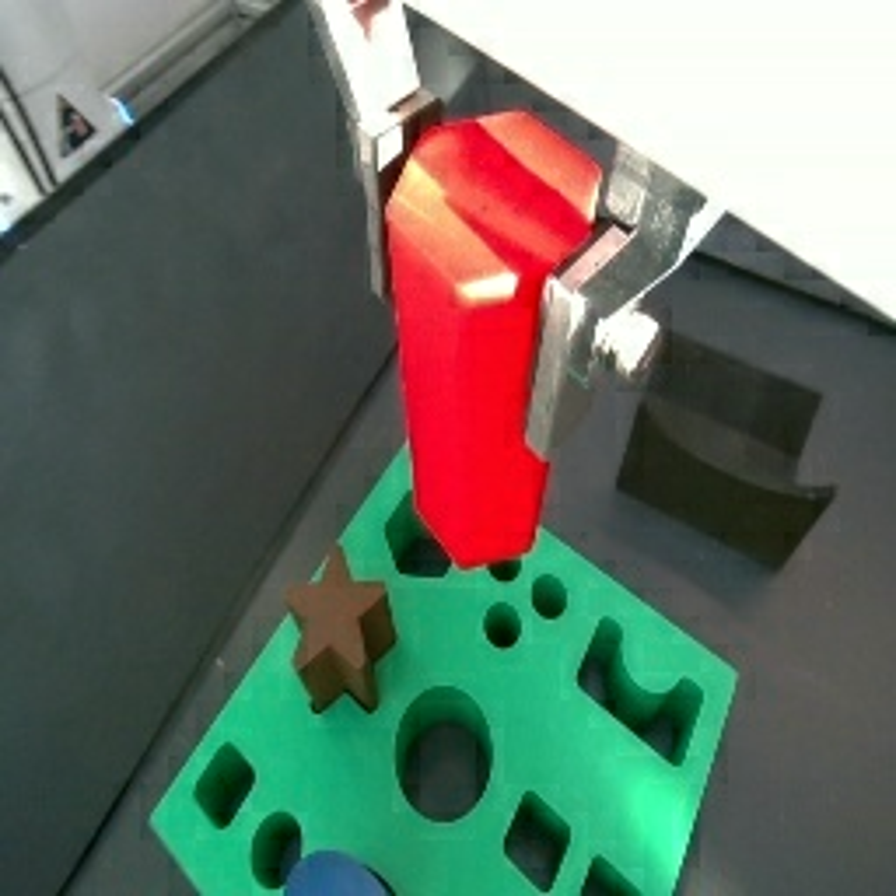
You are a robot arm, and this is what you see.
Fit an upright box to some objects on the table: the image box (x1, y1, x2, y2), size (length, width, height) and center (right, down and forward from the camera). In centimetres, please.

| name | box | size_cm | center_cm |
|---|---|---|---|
| black arch-shaped block | [616, 332, 836, 567] | [11.9, 10.8, 6.5] | [20.2, -0.9, 40.3] |

